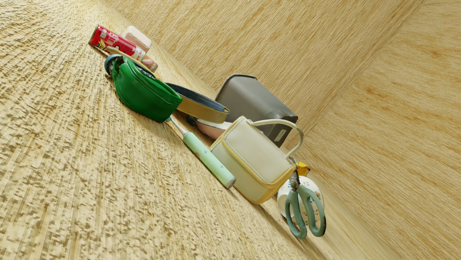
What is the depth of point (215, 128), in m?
0.904
